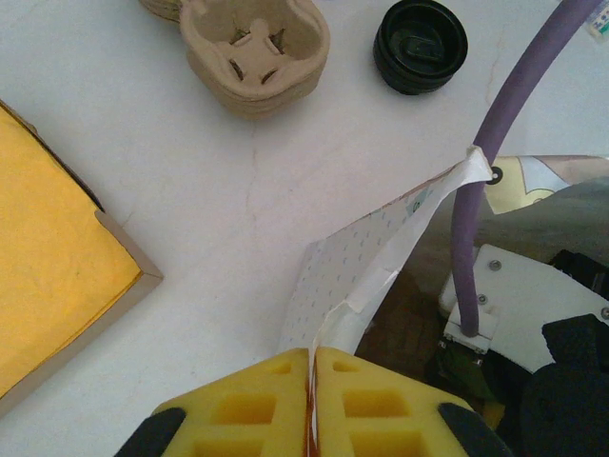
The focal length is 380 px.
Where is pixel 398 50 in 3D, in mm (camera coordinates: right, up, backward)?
(94, 179, -376)

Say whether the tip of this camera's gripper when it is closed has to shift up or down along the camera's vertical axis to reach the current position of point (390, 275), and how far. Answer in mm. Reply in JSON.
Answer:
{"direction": "up", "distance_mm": 22}

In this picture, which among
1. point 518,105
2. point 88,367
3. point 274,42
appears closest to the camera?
point 518,105

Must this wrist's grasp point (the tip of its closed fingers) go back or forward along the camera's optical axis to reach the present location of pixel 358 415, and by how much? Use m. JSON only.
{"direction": "back", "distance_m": 0.023}

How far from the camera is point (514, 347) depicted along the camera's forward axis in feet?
0.57

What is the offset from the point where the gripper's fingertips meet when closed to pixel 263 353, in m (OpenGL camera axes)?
(-0.038, -0.075, -0.233)

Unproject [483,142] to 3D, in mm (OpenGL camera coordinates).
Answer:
(53, 25, -110)

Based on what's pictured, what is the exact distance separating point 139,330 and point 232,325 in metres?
0.08

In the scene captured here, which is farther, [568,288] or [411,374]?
[411,374]

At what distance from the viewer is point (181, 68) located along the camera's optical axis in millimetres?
366

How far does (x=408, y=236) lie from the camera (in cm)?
10.0

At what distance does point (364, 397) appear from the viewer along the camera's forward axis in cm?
7.1

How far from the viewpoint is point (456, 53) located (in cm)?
37.0

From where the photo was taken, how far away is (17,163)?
303 millimetres

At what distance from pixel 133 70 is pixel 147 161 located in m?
0.09

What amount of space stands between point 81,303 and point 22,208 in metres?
0.09

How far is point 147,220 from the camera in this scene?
0.33m

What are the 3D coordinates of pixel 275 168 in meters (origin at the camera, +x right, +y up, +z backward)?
(-0.028, 0.058, -0.360)

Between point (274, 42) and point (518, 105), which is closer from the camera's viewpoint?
point (518, 105)

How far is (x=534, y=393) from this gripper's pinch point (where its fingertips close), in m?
0.08

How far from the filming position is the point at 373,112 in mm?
387

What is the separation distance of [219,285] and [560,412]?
27.1cm

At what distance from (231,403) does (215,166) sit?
1.000 ft

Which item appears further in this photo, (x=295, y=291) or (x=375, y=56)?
(x=375, y=56)

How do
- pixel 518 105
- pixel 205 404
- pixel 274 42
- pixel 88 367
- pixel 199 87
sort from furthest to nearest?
1. pixel 199 87
2. pixel 274 42
3. pixel 88 367
4. pixel 518 105
5. pixel 205 404

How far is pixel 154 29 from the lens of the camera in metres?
0.37
